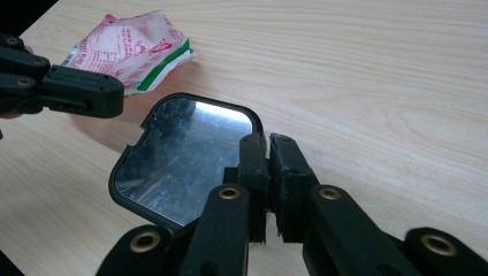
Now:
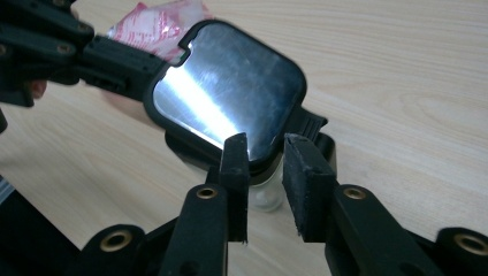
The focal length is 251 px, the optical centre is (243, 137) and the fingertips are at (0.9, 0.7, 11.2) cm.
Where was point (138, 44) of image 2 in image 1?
[103, 64]
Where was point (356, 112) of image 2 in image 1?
[336, 130]
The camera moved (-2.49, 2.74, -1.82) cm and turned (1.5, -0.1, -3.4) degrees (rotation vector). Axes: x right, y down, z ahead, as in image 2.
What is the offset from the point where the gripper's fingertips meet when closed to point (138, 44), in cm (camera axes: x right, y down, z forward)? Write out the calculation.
Match in image 1: (103, 64)
Lens distortion: small
Without the rotation = (103, 64) rotated by (-1.5, 0.1, 3.4) degrees = (109, 63)
Disparity in x = 109 - 138 = -29 px
Pixels from centre = 109 - 243 = -134 px
Depth = (focal length * move right - pixels from centre * move ahead) / disparity = (251 * (-2.49) - (-134) * (-1.82)) / (-29) = (-624.99 - 243.88) / (-29) = -868.87 / (-29) = 30.0 cm
Right of the camera ~ -12.6 cm
Down from the camera ~ -11.3 cm
From the fingertips = (right, down, depth) - fingertips = (-12.6, -11.3, 30.0) - (0.9, 0.7, 11.2) = (-13.5, -12.0, 18.8) cm
Would closing now pinch that exact spot? no
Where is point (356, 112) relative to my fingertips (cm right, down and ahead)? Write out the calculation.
Match in image 1: (336, 130)
Lens distortion: small
Without the rotation = (336, 130) rotated by (-1.5, 0.1, 3.4) degrees = (337, 142)
Disparity in y = 142 - 112 = 30 px
Pixels from centre = 142 - 137 = 5 px
Depth = (focal length * move down - pixels from centre * move ahead) / disparity = (251 * 2.74 - 5 * (-1.82)) / 30 = (687.74 - (-9.1)) / 30 = 696.84 / 30 = 23.2 cm
Right of the camera = (x - centre x) * depth / focal length = (356 - 243) * 23.2 / 251 = 10.4 cm
Down from the camera = (y - centre y) * depth / focal length = (112 - 137) * 23.2 / 251 = -2.3 cm
From the fingertips = (right, down, depth) - fingertips = (10.4, -2.3, 23.2) - (0.9, 0.7, 11.2) = (9.5, -3.0, 12.0) cm
Would closing now pinch that exact spot? no
